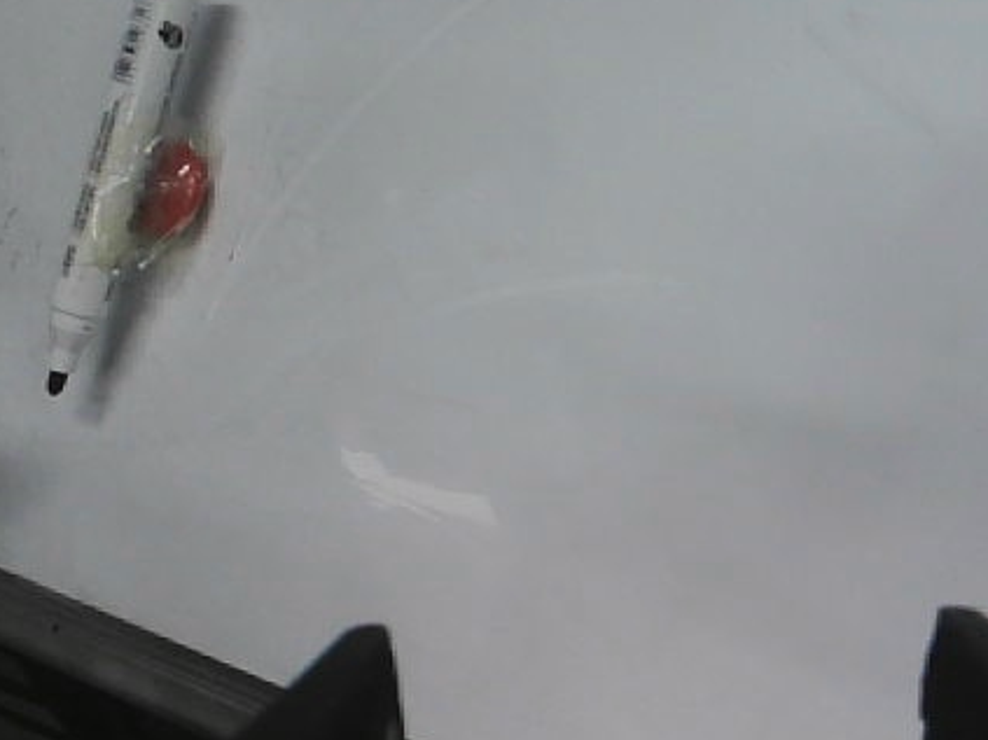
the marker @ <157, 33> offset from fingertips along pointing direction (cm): 22.6
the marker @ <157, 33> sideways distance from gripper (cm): left 13.4
